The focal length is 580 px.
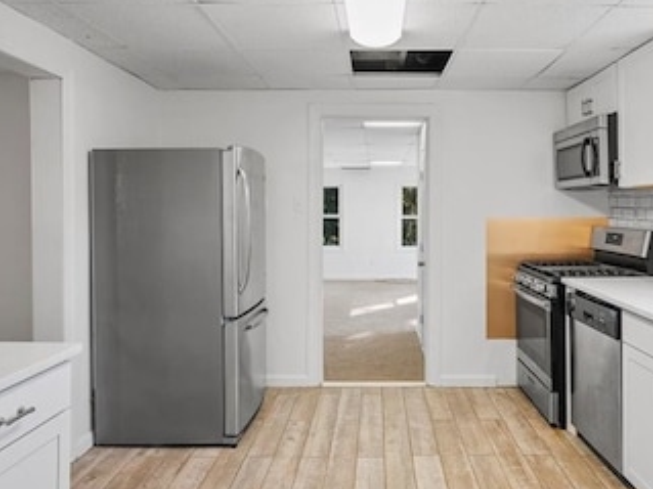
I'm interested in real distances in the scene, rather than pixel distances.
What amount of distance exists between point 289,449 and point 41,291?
1.55 meters

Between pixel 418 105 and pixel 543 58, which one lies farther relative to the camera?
pixel 418 105

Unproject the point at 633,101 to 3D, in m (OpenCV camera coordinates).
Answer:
(1.76, -0.82, 3.14)

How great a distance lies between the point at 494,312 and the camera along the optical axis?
14.2 feet

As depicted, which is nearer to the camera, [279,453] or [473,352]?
[279,453]

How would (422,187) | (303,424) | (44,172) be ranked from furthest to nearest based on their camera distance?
1. (422,187)
2. (303,424)
3. (44,172)

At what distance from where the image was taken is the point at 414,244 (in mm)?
10865

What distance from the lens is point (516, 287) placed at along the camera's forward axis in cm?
412

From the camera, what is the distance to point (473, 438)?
11.0 feet

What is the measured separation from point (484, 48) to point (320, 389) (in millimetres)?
2638

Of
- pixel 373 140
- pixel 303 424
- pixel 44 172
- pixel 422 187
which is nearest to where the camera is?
pixel 44 172

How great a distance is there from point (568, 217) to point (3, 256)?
3.84 metres

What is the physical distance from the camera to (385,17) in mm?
2280

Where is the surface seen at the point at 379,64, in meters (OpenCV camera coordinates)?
(0.37, -1.22, 3.83)

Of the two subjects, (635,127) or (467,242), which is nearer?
(635,127)

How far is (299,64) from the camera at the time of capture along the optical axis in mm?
3573

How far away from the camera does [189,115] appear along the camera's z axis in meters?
4.41

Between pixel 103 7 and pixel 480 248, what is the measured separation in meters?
2.94

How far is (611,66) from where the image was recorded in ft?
11.2

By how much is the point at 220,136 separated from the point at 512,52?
7.33 ft

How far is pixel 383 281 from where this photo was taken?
10814 mm

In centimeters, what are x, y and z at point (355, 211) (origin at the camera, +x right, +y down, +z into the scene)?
(58, -64, 1091)

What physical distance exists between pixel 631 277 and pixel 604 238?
1.97 feet
